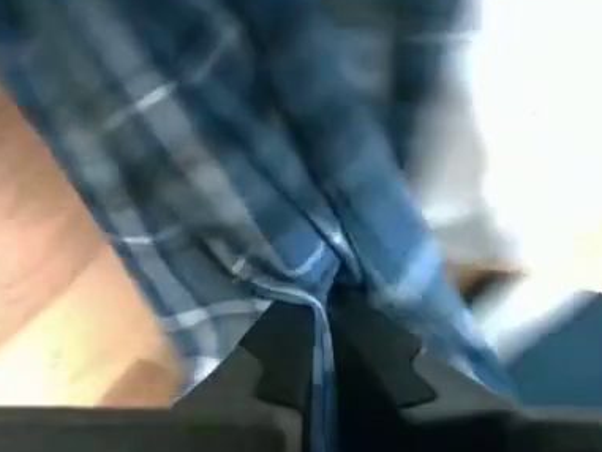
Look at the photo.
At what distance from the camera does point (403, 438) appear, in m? That's 0.057 m.
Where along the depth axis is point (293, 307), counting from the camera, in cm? Roughly 8.9 cm from the viewpoint.
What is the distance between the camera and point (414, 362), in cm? Looks like 7.0 cm.
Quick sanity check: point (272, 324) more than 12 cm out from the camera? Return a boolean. False
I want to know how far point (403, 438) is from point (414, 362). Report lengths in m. It's about 0.014 m.
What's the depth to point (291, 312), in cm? Close to 8.7 cm.
